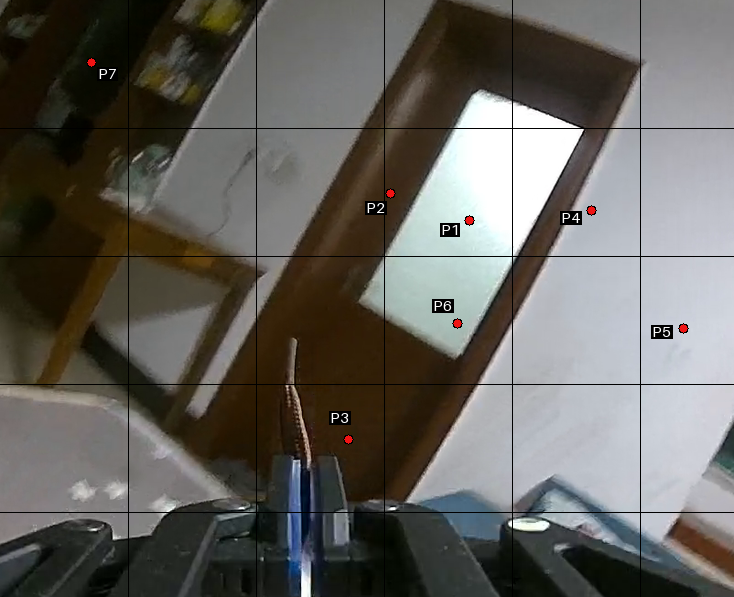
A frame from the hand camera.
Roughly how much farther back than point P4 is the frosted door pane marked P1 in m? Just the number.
0.46
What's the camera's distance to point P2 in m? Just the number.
2.66
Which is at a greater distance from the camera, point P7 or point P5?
point P7
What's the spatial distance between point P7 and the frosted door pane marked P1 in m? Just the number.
2.89
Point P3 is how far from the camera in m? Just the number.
2.54
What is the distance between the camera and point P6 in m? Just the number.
2.52
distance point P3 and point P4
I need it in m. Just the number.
1.22
